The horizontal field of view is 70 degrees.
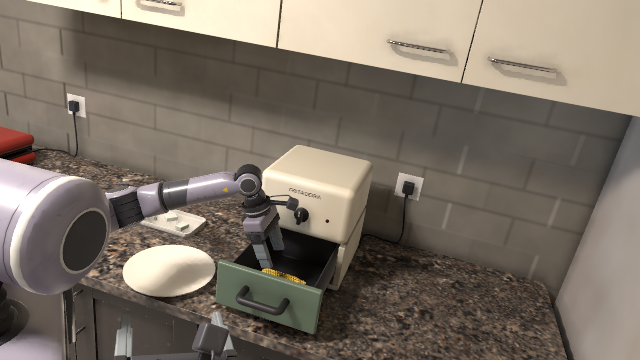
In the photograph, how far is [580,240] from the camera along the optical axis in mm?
1396

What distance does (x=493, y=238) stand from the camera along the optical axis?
1.47 metres

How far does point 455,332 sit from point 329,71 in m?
0.85

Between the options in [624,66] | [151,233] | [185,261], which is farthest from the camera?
[151,233]

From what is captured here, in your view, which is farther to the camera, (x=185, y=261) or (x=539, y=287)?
(x=539, y=287)

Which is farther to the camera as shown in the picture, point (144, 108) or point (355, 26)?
point (144, 108)

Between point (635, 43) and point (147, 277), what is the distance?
1237mm

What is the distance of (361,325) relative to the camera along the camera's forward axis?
1152 millimetres

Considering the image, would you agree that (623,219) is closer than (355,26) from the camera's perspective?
No

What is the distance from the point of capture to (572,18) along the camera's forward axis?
92.9 cm

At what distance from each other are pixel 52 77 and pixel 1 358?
5.104 ft

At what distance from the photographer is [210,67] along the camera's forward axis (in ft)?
5.12

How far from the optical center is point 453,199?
1.47 metres

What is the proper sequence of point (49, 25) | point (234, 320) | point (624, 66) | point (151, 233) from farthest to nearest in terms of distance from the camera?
point (49, 25) → point (151, 233) → point (234, 320) → point (624, 66)

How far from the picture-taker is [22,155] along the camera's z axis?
5.483ft

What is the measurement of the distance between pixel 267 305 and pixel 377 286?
42.3cm

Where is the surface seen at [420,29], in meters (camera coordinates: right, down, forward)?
(0.224, -0.336, 1.019)

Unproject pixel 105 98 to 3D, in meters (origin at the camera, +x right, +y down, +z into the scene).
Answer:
(-0.812, -0.309, 1.729)

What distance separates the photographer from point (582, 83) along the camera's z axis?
0.96m

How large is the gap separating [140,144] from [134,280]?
2.423 ft

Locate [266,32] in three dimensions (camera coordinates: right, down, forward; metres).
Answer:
(-0.132, -0.363, 1.122)

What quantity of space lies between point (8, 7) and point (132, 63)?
55.3cm

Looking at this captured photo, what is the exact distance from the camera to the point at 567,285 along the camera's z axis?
1.41 metres
